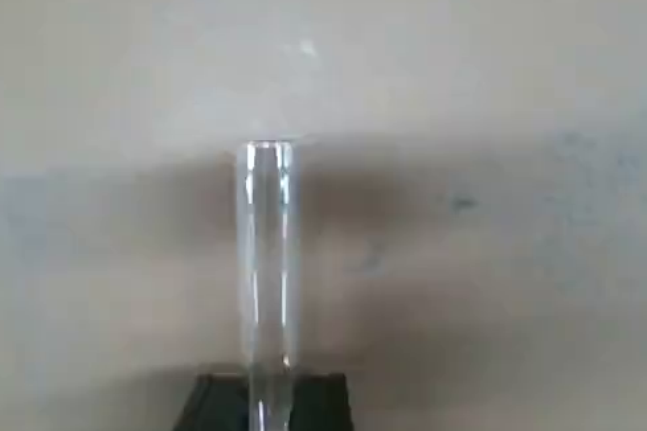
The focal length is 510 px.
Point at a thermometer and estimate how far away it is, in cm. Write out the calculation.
Pixel: (267, 300)
Edge pixels: (243, 346), (297, 346)
Size in pixels = 297 - 243 = 54 px
Real size ≈ 1.9 cm
Depth = focal length × real size / size in pixels = 510 × 1.9 / 54 = 17.9 cm
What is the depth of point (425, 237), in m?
0.17
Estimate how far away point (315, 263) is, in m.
0.17
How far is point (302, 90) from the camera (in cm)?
16.4
